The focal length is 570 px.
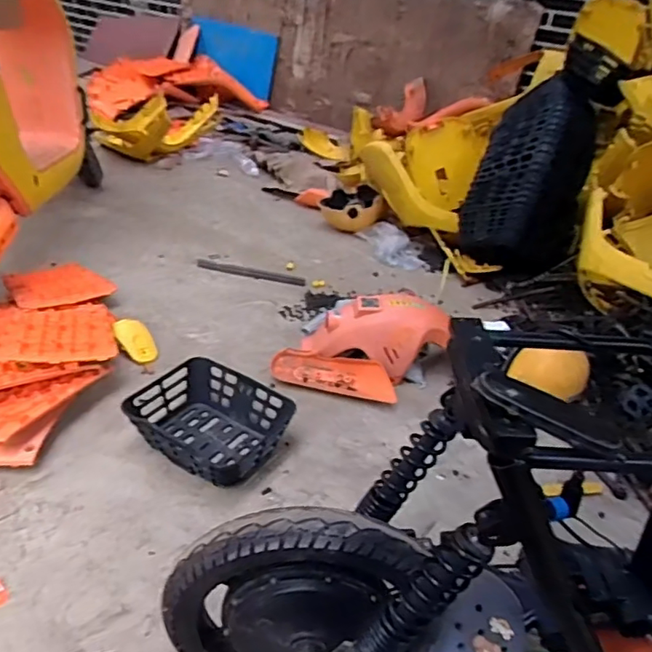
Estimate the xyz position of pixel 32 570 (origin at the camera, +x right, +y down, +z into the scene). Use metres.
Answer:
(-0.533, 0.443, 0.982)

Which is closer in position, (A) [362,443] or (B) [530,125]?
(A) [362,443]

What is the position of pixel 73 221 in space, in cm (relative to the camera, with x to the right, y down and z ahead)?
(-102.1, -41.6, 230.1)

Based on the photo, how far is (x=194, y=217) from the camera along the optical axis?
2407 mm

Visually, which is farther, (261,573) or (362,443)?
(362,443)

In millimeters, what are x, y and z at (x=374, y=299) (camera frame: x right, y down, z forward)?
(129, -68, 1540)

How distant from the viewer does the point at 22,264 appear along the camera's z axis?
1.951 m

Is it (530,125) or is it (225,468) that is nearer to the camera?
(225,468)

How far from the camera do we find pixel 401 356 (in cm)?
154.1

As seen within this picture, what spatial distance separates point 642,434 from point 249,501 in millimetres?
994

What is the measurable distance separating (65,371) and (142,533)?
471mm

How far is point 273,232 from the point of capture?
2.369 meters

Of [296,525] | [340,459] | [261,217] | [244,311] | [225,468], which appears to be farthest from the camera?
[261,217]

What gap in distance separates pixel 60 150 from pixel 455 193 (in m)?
1.580

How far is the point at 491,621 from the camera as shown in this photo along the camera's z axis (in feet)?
2.001

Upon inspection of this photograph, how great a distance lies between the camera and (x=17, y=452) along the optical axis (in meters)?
1.159

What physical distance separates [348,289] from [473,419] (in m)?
1.566

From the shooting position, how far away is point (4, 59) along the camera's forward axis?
192.0cm

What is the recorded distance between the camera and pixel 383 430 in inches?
55.15

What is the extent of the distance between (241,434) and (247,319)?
0.574 m

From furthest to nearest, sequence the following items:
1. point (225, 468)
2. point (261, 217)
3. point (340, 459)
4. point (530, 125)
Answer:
point (261, 217)
point (530, 125)
point (340, 459)
point (225, 468)

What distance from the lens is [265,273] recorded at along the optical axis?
2077 mm

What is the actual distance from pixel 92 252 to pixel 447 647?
1.883 meters
